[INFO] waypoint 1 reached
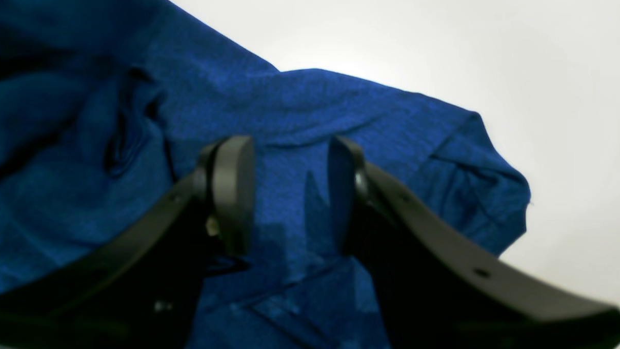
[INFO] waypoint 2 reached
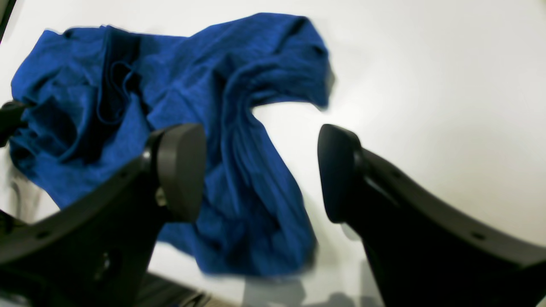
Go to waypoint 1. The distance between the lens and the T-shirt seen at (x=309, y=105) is sixteen centimetres.
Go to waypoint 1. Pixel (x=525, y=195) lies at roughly sixteen centimetres from the camera.
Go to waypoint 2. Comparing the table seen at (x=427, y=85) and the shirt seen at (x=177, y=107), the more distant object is the shirt.
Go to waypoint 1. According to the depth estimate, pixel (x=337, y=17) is seventeen centimetres from the camera.
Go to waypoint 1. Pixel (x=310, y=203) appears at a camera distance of sixteen centimetres.
